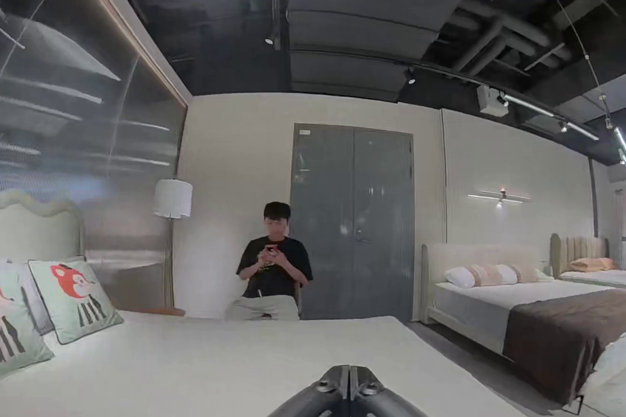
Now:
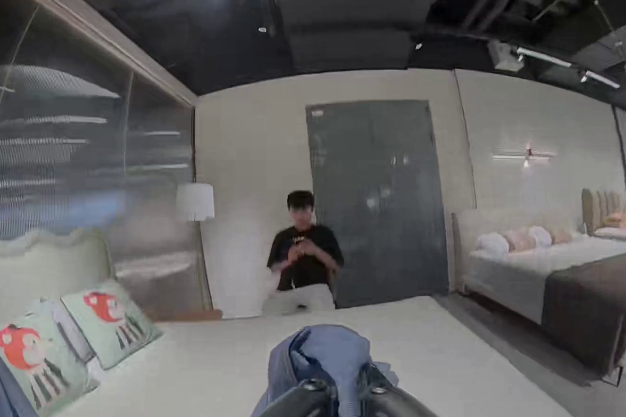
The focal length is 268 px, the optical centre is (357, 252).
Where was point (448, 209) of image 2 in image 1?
[419, 241]
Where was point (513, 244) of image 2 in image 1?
[479, 279]
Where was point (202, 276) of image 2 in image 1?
[168, 275]
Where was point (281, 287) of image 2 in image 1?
[247, 294]
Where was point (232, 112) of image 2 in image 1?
[223, 118]
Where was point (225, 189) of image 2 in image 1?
[203, 194]
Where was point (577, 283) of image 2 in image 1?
[540, 315]
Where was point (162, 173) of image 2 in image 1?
[144, 167]
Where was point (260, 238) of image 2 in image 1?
[229, 247]
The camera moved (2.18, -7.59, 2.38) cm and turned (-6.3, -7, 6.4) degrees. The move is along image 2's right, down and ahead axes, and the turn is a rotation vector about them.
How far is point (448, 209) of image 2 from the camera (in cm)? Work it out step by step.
Same point in image 1: (419, 241)
Lens distortion: small
Without the rotation = (419, 241) rotated by (6.3, 7, -6.4) degrees = (452, 201)
Disparity in y = 201 - 209 = -8 px, too small to triangulate
Depth by eye: about 301.0 cm
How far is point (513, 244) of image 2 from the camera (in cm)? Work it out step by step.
Same point in image 1: (479, 279)
Lens distortion: too large to triangulate
Depth by eye: about 245.3 cm
